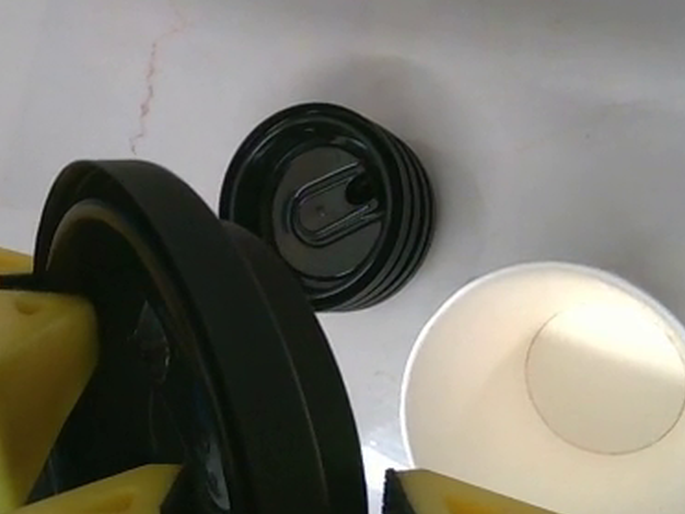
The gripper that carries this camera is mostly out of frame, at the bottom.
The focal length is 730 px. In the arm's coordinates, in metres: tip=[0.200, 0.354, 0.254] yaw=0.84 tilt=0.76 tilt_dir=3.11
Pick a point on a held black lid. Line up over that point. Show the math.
Held black lid: pixel (229, 352)
Where the gripper would land: (592, 369)
Gap right in the picture ≈ 0.004 m
Gap up in the picture ≈ 0.021 m
Picture right, in the arm's axes = (cos(yaw), sin(yaw)) = (cos(0.84), sin(0.84)) = (0.667, 0.745)
Picture up, in the arm's axes = (-sin(yaw), cos(yaw)) = (-0.745, 0.667)
Move = gap right × picture right + gap up × picture up = 0.004 × (0.667, 0.745) + 0.021 × (-0.745, 0.667) = (-0.013, 0.017) m
Target = tip + move = (0.200, 0.354) + (-0.013, 0.017) = (0.187, 0.371) m
Distance to move = √((-0.013)² + 0.017²) = 0.021 m
Lined up to begin with (within 0.02 m)? 0.021 ≥ 0.02, so no
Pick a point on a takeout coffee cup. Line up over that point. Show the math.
Takeout coffee cup: pixel (560, 398)
Where the gripper would land: (592, 369)
Gap right in the picture ≈ -0.013 m
Gap up in the picture ≈ -0.012 m
Picture right, in the arm's axes = (cos(yaw), sin(yaw)) = (cos(0.84), sin(0.84)) = (0.667, 0.745)
Picture up, in the arm's axes = (-sin(yaw), cos(yaw)) = (-0.745, 0.667)
Move = gap right × picture right + gap up × picture up = -0.013 × (0.667, 0.745) + (-0.012) × (-0.745, 0.667) = (0.000, -0.018) m
Target = tip + move = (0.200, 0.354) + (0.000, -0.018) = (0.200, 0.336) m
Distance to move = √(0.000² + (-0.018)²) = 0.018 m
Lined up to begin with (within 0.02 m)? 0.018 < 0.02, so yes
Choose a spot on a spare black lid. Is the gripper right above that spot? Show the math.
Spare black lid: pixel (326, 205)
Where the gripper would land: (592, 369)
Gap right in the picture ≈ -0.102 m
Gap up in the picture ≈ 0.071 m
Picture right, in the arm's axes = (cos(yaw), sin(yaw)) = (cos(0.84), sin(0.84)) = (0.667, 0.745)
Picture up, in the arm's axes = (-sin(yaw), cos(yaw)) = (-0.745, 0.667)
Move = gap right × picture right + gap up × picture up = -0.102 × (0.667, 0.745) + 0.071 × (-0.745, 0.667) = (-0.121, -0.029) m
Target = tip + move = (0.200, 0.354) + (-0.121, -0.029) = (0.079, 0.325) m
Distance to move = √((-0.121)² + (-0.029)²) = 0.124 m
Lined up (within 0.02 m)? 0.124 ≥ 0.02, so no
